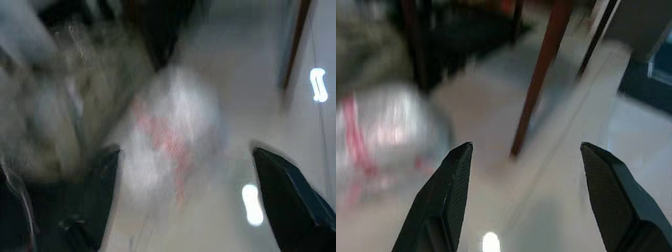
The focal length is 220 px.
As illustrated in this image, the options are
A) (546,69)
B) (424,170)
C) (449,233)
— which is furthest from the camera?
(424,170)

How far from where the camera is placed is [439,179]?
8.1 centimetres

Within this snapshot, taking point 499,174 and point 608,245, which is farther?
point 499,174

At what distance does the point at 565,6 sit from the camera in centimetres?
53.7

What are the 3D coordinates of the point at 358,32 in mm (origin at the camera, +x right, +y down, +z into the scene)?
(-526, -339, 797)

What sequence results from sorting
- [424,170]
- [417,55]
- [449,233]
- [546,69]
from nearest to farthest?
[449,233] < [546,69] < [424,170] < [417,55]

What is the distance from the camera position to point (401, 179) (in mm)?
744

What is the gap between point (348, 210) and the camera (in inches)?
28.41

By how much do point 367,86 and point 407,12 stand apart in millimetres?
330

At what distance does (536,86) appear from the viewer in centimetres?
68.5

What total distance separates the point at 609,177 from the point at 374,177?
77.6 centimetres

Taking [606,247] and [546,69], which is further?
[546,69]

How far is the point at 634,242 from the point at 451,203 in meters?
0.060

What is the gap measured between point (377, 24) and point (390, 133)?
1.669ft

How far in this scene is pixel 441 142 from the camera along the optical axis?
32.56 inches

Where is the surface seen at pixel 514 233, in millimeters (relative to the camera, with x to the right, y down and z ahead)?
(35, 358, 755)

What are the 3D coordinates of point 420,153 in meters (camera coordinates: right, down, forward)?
(-0.270, 0.088, 0.720)

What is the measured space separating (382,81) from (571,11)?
2.227ft

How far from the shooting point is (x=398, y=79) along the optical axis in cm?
86.3

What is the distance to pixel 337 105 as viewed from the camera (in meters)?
0.692

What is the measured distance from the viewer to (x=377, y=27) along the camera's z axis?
0.841 meters

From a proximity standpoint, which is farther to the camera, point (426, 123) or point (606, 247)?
point (426, 123)

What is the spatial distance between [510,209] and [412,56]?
2.447 feet
